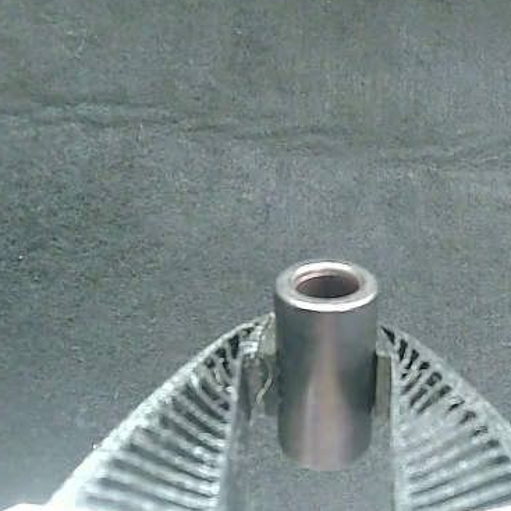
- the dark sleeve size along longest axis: 4.1 cm.
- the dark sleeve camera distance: 11.6 cm.
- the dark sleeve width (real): 1.9 cm.
